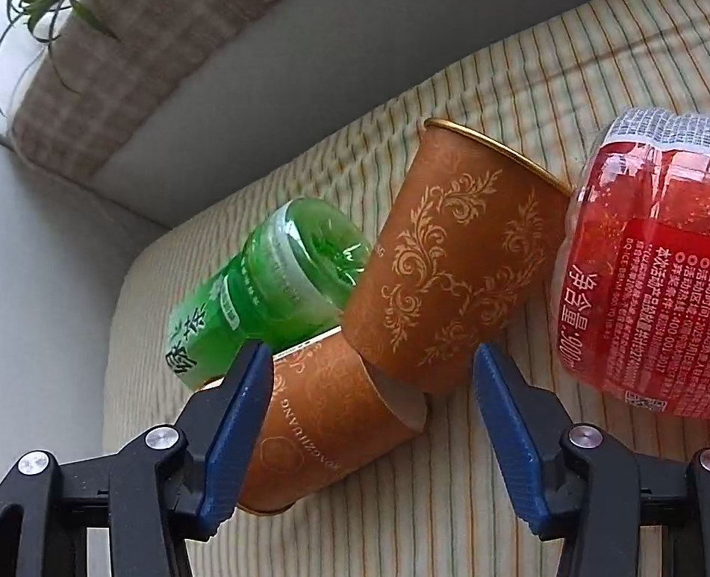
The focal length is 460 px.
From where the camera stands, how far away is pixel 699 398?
0.082m

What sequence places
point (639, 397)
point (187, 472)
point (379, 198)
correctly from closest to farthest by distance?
point (187, 472) < point (639, 397) < point (379, 198)

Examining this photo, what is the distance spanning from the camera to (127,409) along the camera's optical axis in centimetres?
37.1

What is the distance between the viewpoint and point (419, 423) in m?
0.175

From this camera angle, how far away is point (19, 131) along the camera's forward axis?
395mm

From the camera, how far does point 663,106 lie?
0.156 m

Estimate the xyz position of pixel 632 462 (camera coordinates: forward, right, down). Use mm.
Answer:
(67, 48, 32)

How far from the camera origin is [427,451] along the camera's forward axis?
18.7 cm

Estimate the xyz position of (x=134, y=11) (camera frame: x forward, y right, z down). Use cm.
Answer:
(28.9, -18.3, -21.5)

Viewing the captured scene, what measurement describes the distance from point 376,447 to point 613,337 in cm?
10.5

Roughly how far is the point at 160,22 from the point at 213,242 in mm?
187

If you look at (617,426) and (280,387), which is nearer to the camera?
(617,426)

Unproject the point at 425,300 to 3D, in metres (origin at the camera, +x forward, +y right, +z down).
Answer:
(0.146, 0.022, 0.004)

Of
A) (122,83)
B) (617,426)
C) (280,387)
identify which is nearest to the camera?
(617,426)

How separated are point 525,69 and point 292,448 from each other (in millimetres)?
210

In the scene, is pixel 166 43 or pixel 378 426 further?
pixel 166 43

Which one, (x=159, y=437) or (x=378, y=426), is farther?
(x=378, y=426)

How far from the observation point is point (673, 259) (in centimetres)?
7.7

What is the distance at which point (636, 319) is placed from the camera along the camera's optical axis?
0.085 metres

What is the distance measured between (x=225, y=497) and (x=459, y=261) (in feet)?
0.319

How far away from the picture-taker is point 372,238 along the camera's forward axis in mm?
244

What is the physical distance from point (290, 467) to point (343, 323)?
61mm

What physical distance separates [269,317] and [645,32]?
0.742ft
